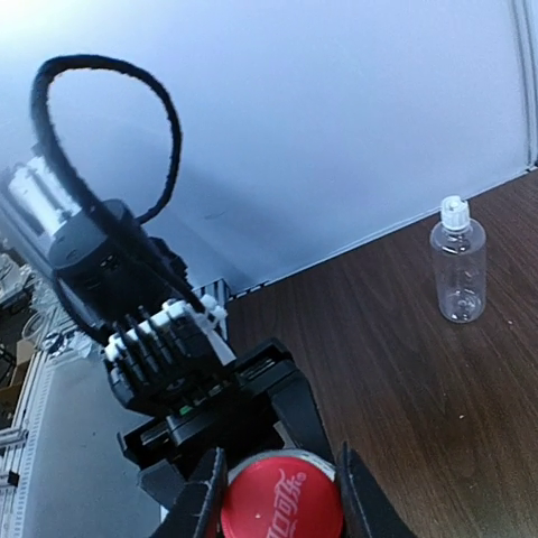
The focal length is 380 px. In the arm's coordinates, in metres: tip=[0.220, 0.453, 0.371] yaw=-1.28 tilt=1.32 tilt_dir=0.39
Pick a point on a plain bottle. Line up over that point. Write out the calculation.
Plain bottle: pixel (458, 270)
Where the gripper would land: (280, 470)
Offset right in the picture ≈ 0.140 m
Offset up in the picture ≈ 0.285 m
Picture right, in the arm's axes = (cos(yaw), sin(yaw)) = (cos(-1.28), sin(-1.28)) = (0.287, -0.958)
Picture up, in the arm's axes = (-sin(yaw), cos(yaw)) = (0.958, 0.287)
Move = offset right × picture right + offset up × picture up = 0.140 × (0.287, -0.958) + 0.285 × (0.958, 0.287) = (0.313, -0.052) m
New position = tip + move = (0.220, 0.453) + (0.313, -0.052) = (0.533, 0.401) m
Length of the move = √(0.313² + (-0.052)²) = 0.317 m
Already lined up (within 0.02 m)? 0.317 ≥ 0.02, so no
